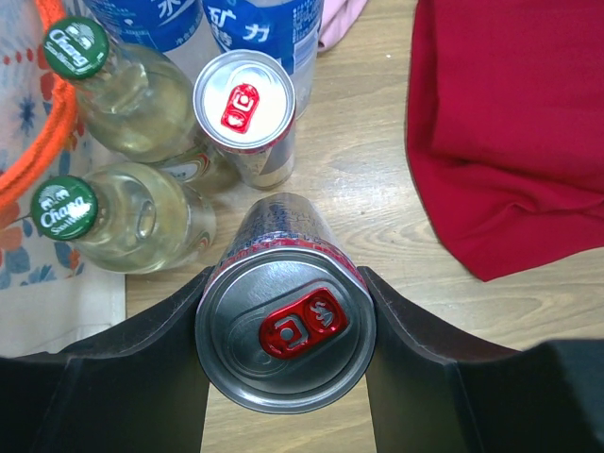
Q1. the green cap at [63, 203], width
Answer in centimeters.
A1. 2.6 centimetres

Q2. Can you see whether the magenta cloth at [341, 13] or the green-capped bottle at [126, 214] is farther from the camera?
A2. The magenta cloth

